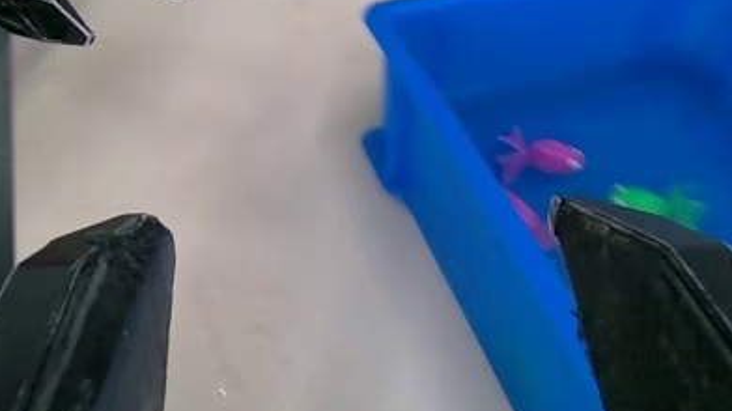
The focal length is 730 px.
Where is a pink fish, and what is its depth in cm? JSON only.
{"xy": [549, 155], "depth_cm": 33.7}
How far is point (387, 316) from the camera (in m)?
0.312
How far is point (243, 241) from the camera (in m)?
0.343
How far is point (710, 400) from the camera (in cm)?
6.3
